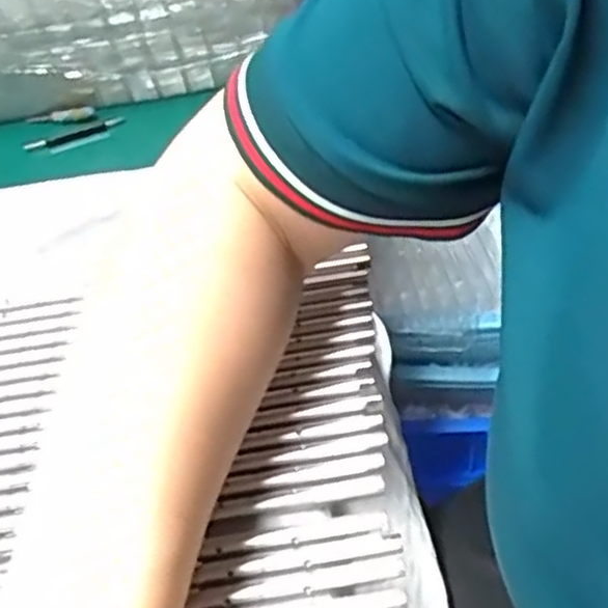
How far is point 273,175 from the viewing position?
0.276 metres

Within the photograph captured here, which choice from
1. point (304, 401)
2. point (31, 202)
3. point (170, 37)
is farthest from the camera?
point (170, 37)

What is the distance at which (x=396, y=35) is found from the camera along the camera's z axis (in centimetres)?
24.1

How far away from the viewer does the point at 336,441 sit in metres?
0.321

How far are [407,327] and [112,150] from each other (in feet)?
1.031

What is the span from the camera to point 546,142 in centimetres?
23.7

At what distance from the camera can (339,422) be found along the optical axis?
0.327 metres

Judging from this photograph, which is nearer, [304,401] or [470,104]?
[470,104]

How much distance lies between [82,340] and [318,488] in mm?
145

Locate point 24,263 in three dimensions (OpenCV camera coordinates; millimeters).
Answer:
(-143, -21, 422)

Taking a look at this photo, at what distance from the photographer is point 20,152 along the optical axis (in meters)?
0.521

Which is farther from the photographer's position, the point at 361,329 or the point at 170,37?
the point at 170,37

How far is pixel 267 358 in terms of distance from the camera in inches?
11.48

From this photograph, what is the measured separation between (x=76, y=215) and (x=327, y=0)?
0.752 ft

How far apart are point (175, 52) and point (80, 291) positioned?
203 millimetres

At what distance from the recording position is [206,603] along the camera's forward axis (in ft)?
0.920

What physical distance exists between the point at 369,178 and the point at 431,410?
0.640 m

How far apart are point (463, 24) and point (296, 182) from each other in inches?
3.05

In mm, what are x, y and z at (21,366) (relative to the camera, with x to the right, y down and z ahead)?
(-129, 29, 377)

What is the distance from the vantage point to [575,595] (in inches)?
8.68

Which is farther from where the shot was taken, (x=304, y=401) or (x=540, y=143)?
(x=304, y=401)

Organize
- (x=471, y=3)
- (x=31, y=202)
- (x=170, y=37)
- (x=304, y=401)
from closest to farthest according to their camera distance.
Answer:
(x=471, y=3) → (x=304, y=401) → (x=31, y=202) → (x=170, y=37)

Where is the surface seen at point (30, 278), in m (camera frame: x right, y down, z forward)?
(-0.138, -0.013, 0.414)
